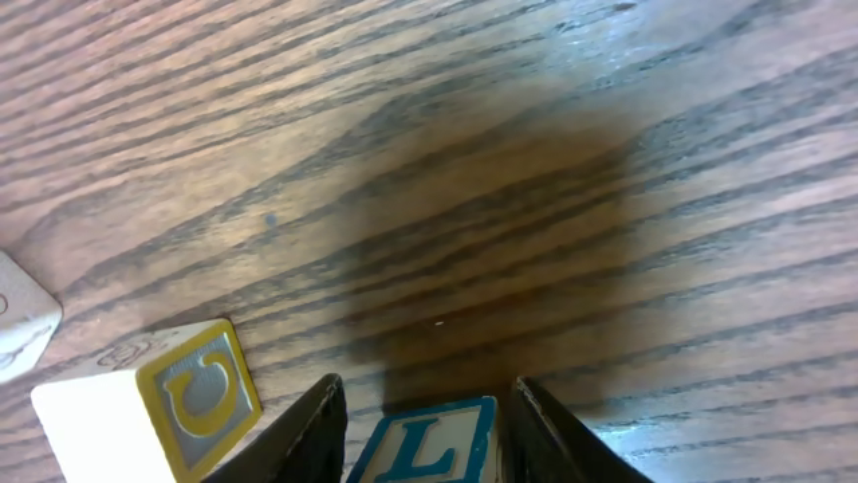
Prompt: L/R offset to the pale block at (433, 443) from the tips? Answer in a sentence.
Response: The left/right displacement of the pale block at (433, 443) relative to the tool tip is 0.002 m right.

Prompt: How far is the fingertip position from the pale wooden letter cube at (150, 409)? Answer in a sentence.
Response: The straight-line distance between the gripper tips and the pale wooden letter cube at (150, 409) is 0.056 m.

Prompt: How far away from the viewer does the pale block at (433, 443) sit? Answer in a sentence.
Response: The distance from the camera to the pale block at (433, 443) is 0.088 m.

